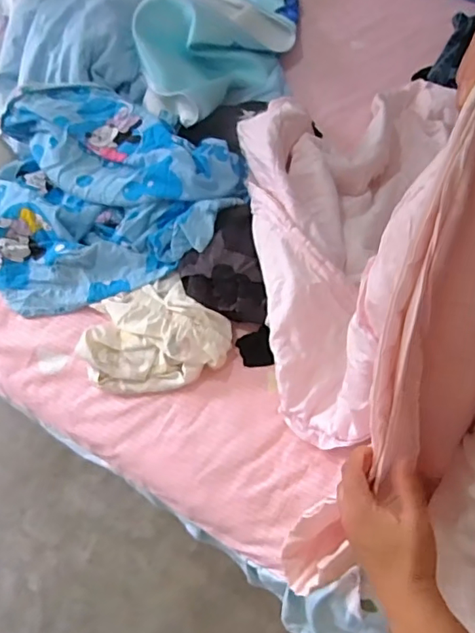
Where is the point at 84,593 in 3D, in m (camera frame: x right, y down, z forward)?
(-0.354, 0.668, 1.257)

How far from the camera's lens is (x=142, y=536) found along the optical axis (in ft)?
4.255

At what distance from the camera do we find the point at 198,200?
963mm

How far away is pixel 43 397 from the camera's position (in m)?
0.964

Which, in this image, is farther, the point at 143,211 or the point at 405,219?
the point at 143,211

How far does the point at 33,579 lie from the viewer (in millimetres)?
1286

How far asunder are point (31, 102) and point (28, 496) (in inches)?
36.61

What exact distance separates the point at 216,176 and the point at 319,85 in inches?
16.91

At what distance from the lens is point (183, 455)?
840 mm

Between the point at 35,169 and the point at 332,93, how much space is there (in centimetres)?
65.6

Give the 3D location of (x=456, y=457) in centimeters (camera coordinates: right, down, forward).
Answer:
(21.7, 13.9, 47.3)

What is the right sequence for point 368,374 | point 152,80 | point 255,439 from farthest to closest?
point 152,80 → point 255,439 → point 368,374

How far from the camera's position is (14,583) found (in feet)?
4.242

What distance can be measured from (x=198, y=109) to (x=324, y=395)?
24.79 inches

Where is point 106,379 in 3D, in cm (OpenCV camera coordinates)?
(-20.8, 10.9, 89.5)

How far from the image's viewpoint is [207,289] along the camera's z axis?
90.1 cm

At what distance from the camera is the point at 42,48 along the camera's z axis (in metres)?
1.174

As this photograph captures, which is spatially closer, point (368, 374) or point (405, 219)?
point (405, 219)

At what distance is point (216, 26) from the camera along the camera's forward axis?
3.882ft

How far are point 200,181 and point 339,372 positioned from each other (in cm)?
42.2

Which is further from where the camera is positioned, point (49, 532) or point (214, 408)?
point (49, 532)

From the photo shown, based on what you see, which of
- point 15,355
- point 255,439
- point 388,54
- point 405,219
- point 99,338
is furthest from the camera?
point 388,54

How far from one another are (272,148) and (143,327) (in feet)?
1.194
